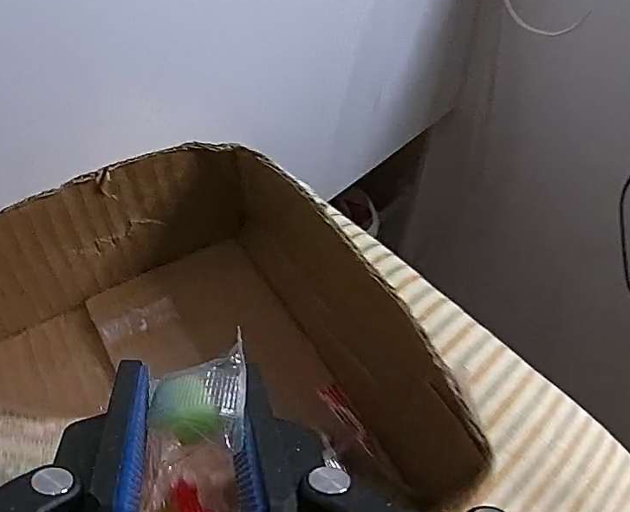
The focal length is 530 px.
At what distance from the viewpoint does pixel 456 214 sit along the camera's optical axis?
2.022 feet

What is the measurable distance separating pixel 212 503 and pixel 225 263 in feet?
0.375

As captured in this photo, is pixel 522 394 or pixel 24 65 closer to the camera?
pixel 24 65

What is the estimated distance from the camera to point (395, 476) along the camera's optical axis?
186mm

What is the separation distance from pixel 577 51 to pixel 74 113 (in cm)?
39.1

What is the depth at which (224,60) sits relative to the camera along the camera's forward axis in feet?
0.895

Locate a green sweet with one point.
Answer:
(189,406)

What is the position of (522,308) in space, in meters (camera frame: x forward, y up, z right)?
(0.593, -0.060, 0.246)

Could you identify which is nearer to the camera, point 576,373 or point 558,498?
point 558,498

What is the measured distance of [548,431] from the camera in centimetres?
20.4

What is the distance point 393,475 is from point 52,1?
22.8cm

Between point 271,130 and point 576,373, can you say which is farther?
point 576,373

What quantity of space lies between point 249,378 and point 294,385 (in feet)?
0.335

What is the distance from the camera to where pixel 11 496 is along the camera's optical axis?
64mm

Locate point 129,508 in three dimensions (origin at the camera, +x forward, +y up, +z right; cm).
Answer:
(7.2, -3.9, -2.6)

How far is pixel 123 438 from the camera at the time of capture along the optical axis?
0.083 meters

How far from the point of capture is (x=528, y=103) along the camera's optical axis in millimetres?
460

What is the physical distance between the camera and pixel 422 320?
0.235 metres
